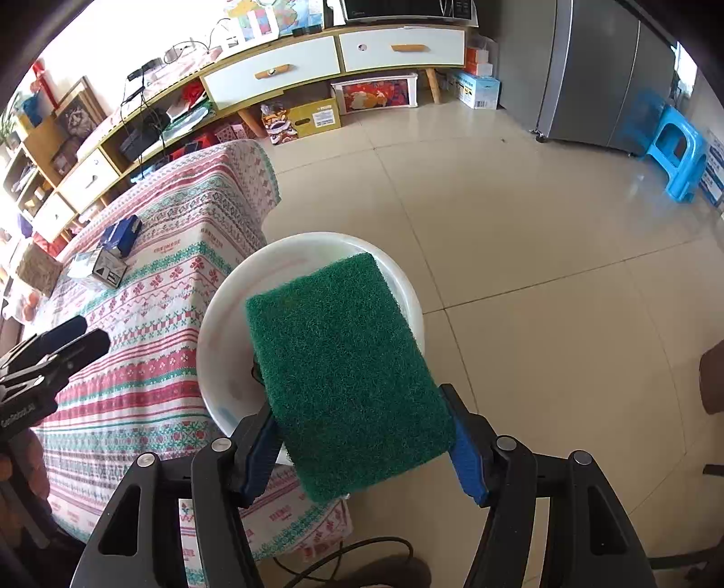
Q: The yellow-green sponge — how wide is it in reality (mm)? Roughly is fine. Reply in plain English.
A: That'd be about 59 millimetres.
